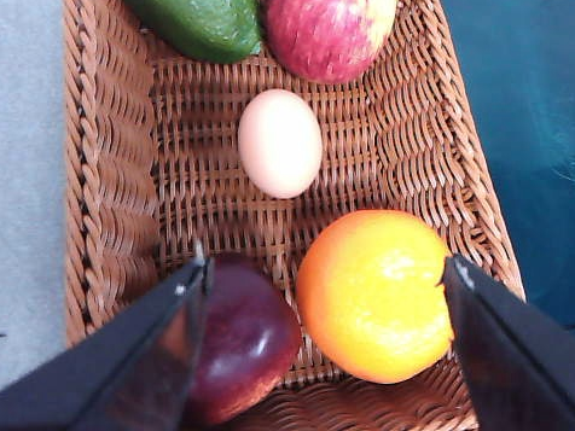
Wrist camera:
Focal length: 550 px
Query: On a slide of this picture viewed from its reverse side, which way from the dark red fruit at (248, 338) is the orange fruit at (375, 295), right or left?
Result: left
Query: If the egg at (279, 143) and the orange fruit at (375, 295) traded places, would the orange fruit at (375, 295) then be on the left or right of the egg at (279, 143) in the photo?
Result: left
